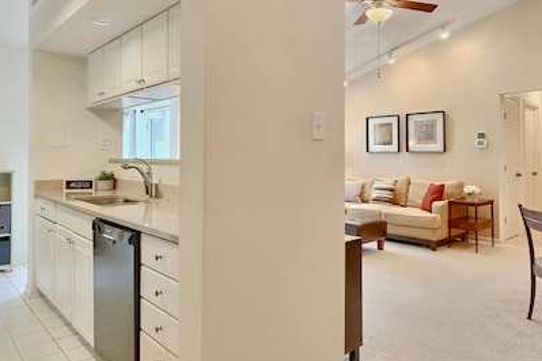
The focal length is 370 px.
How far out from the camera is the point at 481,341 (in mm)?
2459

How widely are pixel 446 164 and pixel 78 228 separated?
5207 mm

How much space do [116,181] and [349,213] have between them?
10.3 ft

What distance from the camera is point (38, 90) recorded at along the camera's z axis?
133 inches

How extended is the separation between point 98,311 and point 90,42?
87.0 inches

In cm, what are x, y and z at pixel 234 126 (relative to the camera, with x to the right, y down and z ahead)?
(-13, -20, 135)

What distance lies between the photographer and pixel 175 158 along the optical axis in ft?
9.28

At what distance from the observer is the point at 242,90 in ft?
4.46

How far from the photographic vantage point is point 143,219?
188 cm

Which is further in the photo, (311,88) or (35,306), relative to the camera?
(35,306)

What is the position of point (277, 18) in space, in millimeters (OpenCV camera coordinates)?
(29, -656, 1453)

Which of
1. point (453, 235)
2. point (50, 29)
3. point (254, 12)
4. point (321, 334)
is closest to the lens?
point (254, 12)

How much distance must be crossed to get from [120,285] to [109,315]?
0.82ft

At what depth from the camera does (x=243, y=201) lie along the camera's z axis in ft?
4.56

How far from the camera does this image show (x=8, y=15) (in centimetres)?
364

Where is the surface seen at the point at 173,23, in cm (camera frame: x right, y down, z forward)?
(-61, -98, 227)

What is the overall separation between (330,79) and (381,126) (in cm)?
510

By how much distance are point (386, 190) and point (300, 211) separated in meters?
4.56

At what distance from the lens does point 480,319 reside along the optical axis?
2785 millimetres

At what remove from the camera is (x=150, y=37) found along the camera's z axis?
250 cm

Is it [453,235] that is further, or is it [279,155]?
[453,235]

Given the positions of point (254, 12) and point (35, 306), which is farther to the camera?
point (35, 306)

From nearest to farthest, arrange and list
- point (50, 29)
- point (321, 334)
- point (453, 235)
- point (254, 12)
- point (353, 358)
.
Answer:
1. point (254, 12)
2. point (321, 334)
3. point (353, 358)
4. point (50, 29)
5. point (453, 235)
